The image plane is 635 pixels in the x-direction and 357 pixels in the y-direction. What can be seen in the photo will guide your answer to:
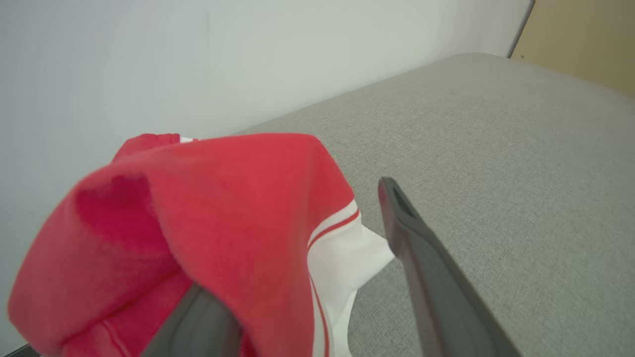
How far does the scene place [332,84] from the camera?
0.501 m

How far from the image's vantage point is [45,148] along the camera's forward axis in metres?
0.291

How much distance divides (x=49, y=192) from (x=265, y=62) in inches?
14.05

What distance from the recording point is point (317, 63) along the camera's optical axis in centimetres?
45.0

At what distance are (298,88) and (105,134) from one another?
0.997 ft

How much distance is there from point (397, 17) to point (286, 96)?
0.285m

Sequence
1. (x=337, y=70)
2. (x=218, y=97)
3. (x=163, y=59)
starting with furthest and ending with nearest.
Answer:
(x=337, y=70) > (x=218, y=97) > (x=163, y=59)

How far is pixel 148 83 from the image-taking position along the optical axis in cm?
31.6

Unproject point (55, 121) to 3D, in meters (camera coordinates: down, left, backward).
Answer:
(-0.065, 0.311, -0.281)

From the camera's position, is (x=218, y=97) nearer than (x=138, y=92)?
No

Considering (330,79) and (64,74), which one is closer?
(64,74)

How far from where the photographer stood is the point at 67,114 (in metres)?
0.283

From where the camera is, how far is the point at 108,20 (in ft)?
0.831

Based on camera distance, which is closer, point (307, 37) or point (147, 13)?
point (147, 13)

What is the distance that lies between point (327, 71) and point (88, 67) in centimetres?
35.6

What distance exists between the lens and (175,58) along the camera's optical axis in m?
0.316

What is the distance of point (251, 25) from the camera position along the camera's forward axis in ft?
1.135

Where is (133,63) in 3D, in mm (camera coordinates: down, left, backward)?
(-136, 222, -293)

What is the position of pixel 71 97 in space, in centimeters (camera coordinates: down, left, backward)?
(-9.2, 28.6, -27.6)

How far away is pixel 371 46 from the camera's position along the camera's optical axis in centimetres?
50.2

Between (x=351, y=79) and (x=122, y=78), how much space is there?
0.397 meters

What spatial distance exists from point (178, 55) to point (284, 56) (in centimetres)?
15.9

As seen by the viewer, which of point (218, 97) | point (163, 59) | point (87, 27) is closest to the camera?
point (87, 27)
